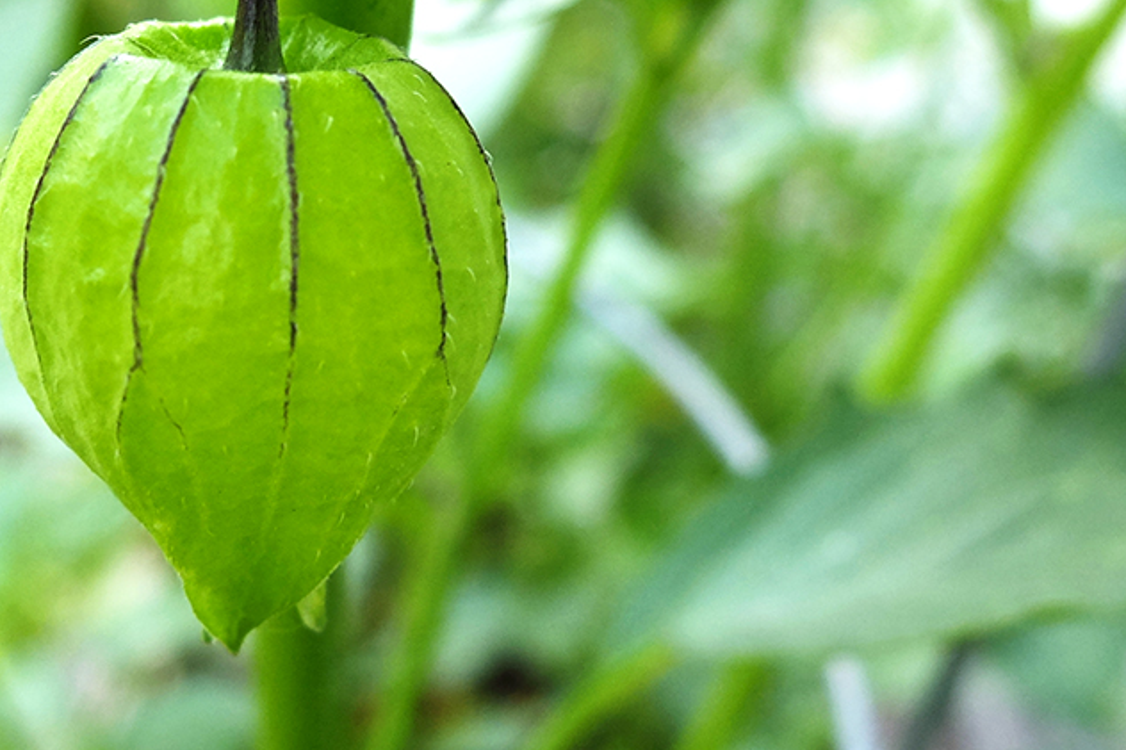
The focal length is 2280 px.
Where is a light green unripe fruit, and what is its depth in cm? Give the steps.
Location: (246, 293)
Endpoints: (225, 25), (273, 613)
Size in pixels = sqrt((273 - 225)^2 + (613 - 25)^2) = 590 px
Real size ≈ 3.3 cm
Depth = focal length * real size / size in pixels = 2280 * 3.3 / 590 = 12.8 cm
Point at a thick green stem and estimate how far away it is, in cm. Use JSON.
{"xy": [483, 472], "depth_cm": 21.1}
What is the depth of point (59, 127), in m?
0.130
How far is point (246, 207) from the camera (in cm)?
12.6
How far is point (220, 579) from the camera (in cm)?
13.1
